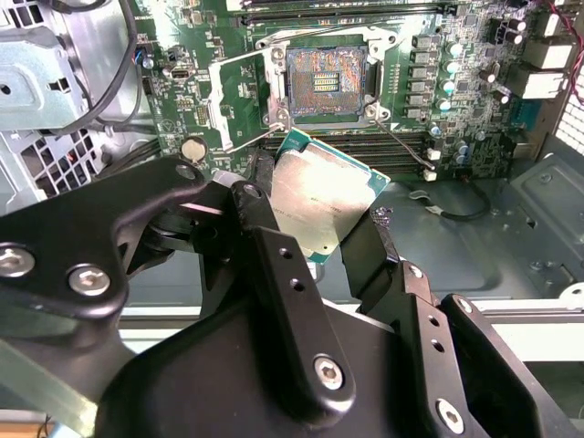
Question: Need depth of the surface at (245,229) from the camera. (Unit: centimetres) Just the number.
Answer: 9.8

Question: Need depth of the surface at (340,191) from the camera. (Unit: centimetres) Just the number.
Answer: 14.3

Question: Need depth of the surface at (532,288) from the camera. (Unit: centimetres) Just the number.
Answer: 22.0

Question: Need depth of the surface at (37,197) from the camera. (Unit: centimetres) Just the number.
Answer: 25.2

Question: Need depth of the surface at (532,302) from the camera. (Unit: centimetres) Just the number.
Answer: 20.3

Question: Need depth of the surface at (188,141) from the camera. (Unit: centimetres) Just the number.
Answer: 30.4

